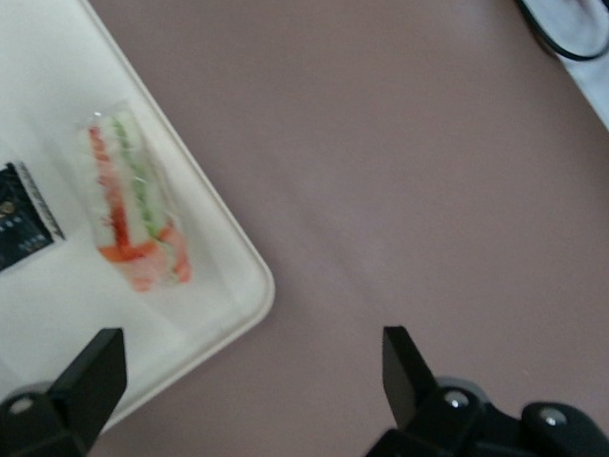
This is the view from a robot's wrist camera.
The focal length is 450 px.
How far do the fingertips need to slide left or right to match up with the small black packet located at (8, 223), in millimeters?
201 millimeters to the left
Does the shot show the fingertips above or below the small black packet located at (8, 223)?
below
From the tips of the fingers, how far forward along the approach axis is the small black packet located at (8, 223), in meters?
0.18 meters
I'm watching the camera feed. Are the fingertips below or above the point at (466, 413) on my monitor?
above
